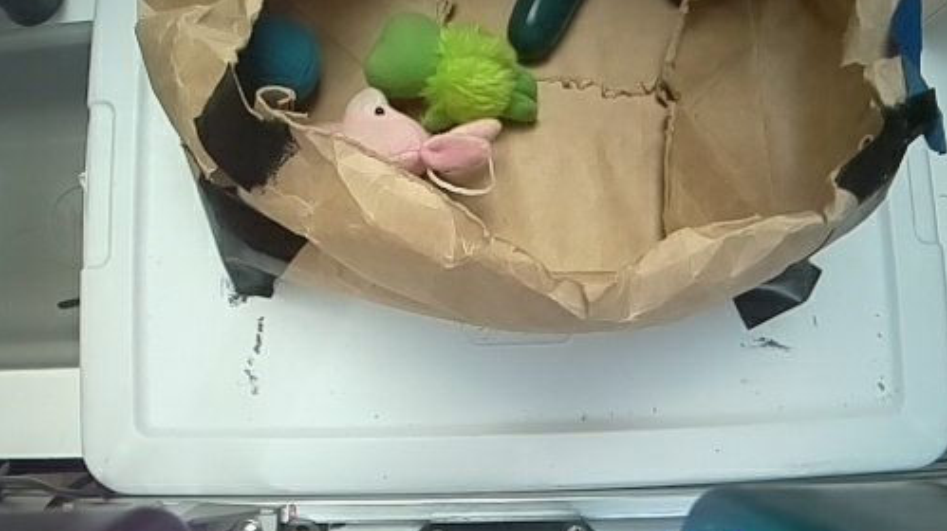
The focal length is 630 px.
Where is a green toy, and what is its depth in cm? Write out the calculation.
Pixel: (458, 69)
Opposite edges: (369, 59), (535, 98)
Span in the image = √((535 − 369)² + (98 − 59)²) = 171 px
Physical span ≈ 7.5 cm
Distance from the camera = focal length × physical span ÷ span in the image = 630 × 7.5 ÷ 171 = 27.6 cm
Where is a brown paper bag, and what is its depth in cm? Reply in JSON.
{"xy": [676, 173], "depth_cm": 28.5}
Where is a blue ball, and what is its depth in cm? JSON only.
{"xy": [281, 55], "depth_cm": 26.4}
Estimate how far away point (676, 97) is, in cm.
28.4
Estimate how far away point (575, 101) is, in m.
0.290
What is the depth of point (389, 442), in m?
0.281
